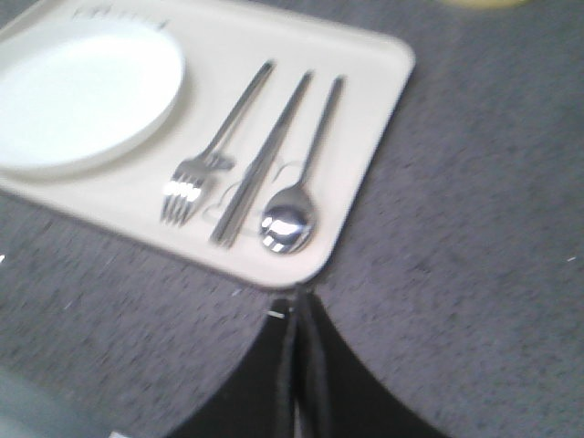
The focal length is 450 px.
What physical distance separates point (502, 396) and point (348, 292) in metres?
0.098

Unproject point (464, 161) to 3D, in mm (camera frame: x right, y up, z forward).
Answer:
(135, 36, 347)

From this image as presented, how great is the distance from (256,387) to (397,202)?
0.870 feet

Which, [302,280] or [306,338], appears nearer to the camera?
[306,338]

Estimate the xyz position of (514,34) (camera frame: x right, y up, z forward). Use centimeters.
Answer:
(22.4, 17.3, 45.1)

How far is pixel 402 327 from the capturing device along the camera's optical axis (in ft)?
0.872

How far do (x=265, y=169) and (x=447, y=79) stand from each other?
0.195m

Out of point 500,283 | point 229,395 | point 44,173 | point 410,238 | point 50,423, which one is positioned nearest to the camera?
point 229,395

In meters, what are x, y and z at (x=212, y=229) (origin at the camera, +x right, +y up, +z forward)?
(-0.053, -0.014, 0.308)

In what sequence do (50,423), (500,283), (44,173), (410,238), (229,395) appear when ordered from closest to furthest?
(229,395), (50,423), (500,283), (410,238), (44,173)

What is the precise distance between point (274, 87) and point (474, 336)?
25.9cm

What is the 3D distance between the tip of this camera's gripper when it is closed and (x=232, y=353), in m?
0.154

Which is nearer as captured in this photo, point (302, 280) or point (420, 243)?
point (302, 280)

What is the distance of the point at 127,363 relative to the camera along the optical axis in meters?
0.255

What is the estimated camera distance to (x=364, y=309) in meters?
0.273

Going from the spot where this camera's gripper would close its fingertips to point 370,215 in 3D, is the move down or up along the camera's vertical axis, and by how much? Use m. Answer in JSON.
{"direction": "up", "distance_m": 0.027}

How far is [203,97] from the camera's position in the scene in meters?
0.394

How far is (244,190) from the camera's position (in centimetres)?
32.8

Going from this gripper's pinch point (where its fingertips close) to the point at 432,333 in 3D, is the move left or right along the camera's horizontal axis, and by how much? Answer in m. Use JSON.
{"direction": "right", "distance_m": 0.080}

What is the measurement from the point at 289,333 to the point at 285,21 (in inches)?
16.38

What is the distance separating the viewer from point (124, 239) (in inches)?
12.04

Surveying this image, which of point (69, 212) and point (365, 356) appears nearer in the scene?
point (365, 356)

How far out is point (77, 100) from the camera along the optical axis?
0.391 m

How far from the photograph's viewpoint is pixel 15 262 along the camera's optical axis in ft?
0.972

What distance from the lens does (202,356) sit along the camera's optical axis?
0.257 metres

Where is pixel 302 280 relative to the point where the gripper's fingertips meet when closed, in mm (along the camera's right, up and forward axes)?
(5, -12, 156)

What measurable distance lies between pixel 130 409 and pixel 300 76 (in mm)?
299
